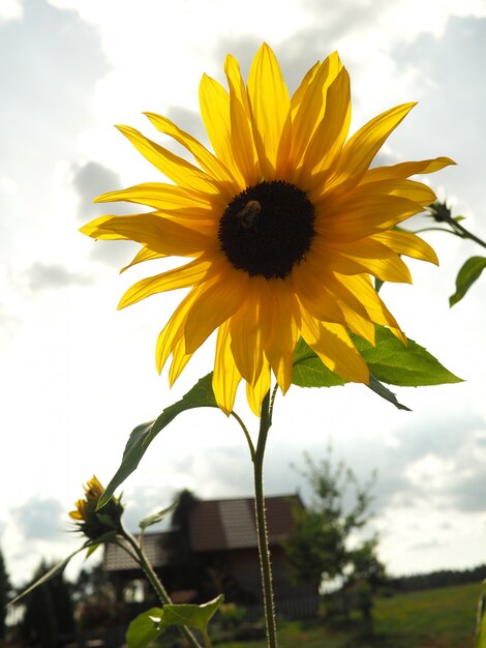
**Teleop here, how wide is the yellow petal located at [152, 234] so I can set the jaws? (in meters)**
0.014 m

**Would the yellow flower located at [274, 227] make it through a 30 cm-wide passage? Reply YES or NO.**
YES

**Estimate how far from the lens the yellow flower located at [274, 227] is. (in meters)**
0.485 m

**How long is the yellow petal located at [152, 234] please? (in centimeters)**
5.3 cm

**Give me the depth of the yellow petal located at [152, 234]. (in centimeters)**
46.3 cm

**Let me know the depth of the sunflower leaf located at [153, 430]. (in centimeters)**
44.8 cm

